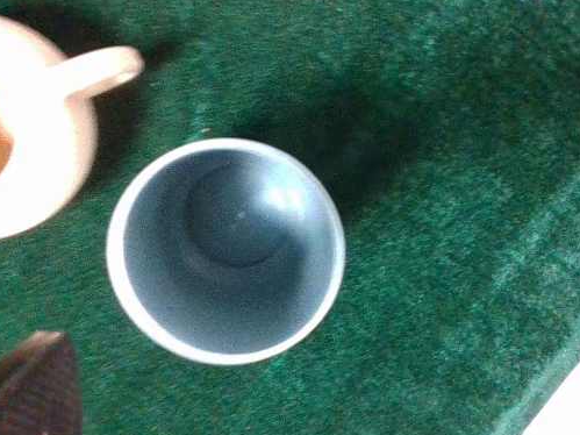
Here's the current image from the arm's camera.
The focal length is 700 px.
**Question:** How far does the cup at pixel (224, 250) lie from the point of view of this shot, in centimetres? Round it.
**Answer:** About 32 centimetres from the camera.

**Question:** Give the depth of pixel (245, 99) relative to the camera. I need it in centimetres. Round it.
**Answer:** The depth is 31 centimetres.

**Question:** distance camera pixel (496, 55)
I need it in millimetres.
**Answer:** 315 millimetres from the camera.

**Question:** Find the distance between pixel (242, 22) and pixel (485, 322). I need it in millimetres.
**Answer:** Around 178 millimetres, point to point.

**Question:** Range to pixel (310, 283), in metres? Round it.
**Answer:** It's 0.26 metres away.

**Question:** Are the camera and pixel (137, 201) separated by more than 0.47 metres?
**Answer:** nope

